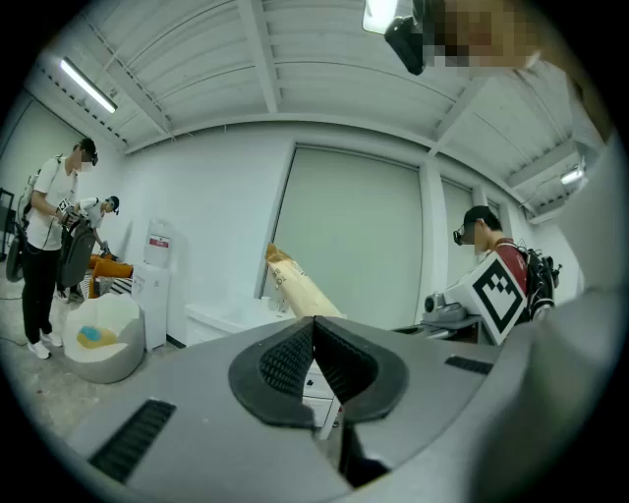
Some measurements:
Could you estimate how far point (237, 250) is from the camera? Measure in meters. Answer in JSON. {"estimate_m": 1.223}
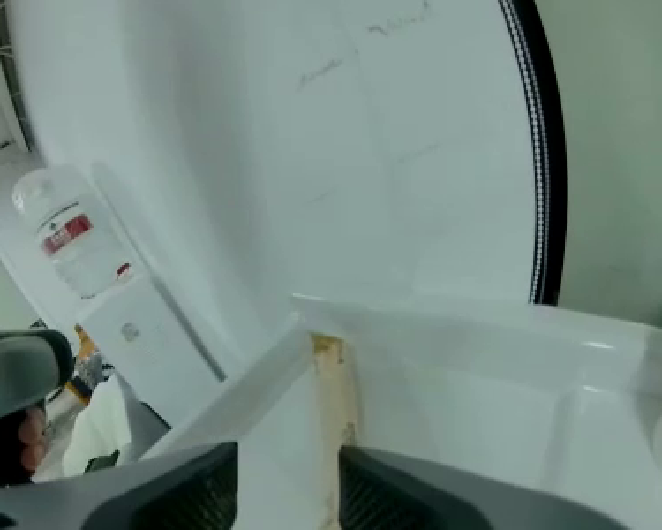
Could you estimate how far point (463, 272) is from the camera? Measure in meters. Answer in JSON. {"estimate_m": 0.194}
